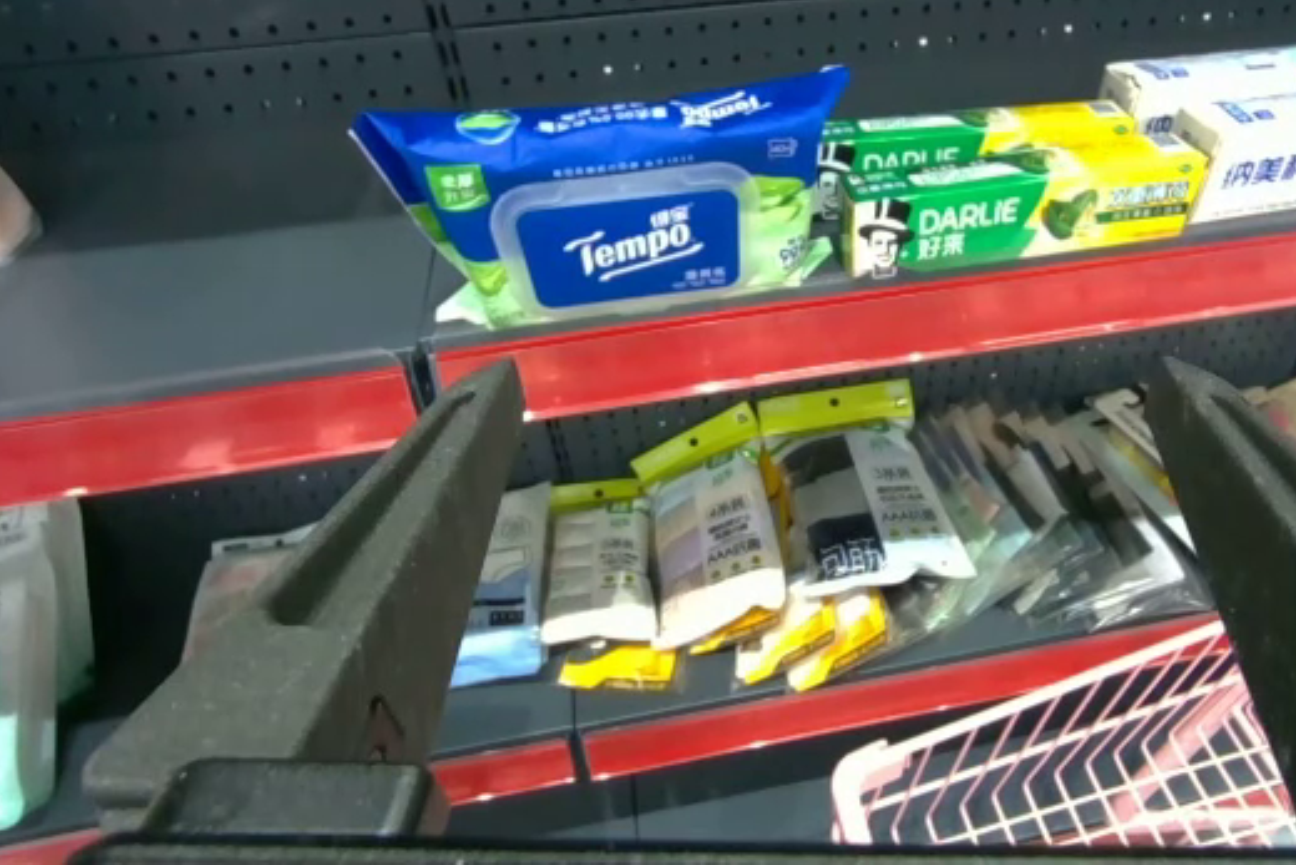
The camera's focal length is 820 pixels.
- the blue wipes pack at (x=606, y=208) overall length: 0.18 meters
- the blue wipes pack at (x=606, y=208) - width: 0.10 meters
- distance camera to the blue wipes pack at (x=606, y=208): 0.36 meters
